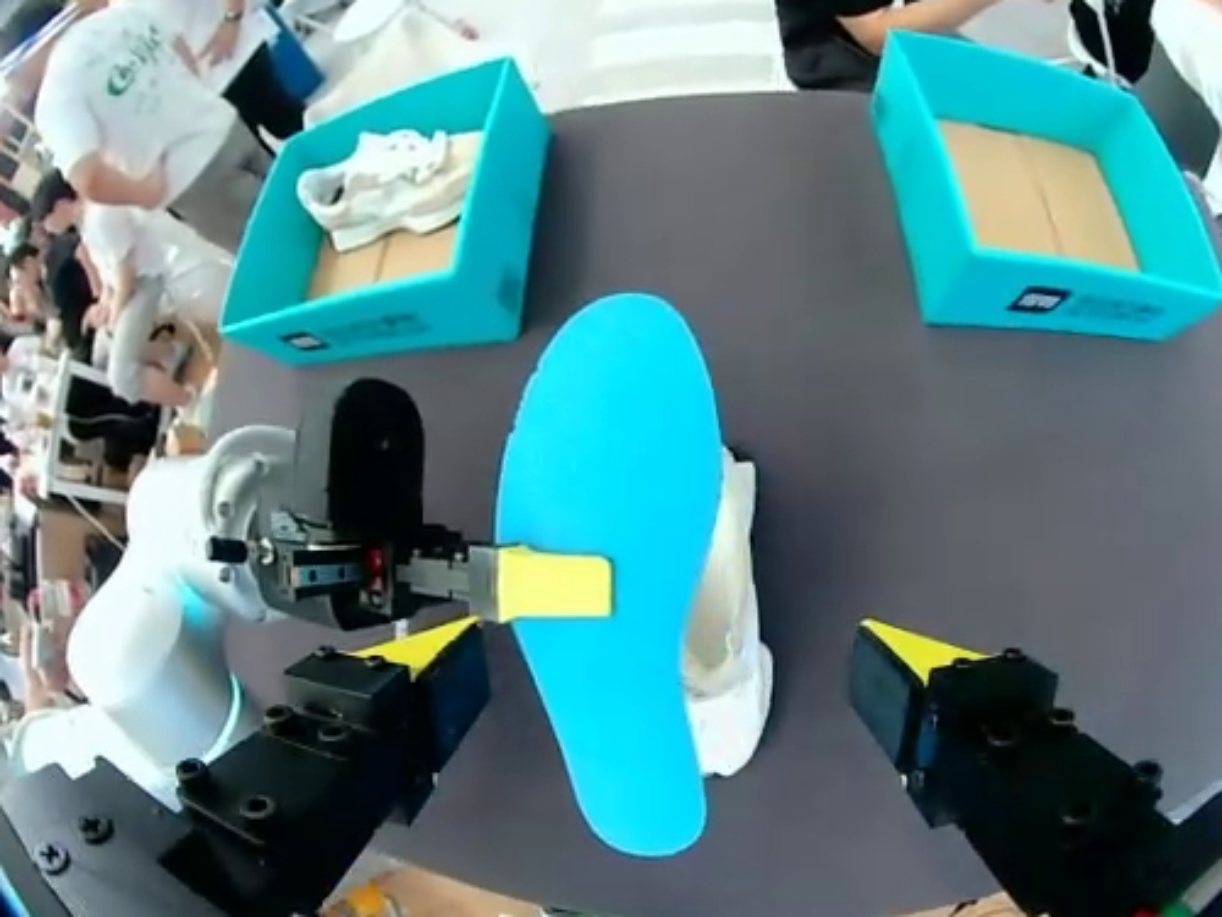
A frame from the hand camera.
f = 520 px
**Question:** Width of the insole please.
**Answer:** 8.2 centimeters

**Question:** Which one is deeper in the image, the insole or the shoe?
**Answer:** the shoe

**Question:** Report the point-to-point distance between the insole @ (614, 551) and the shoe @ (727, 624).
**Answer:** 18.7 centimeters

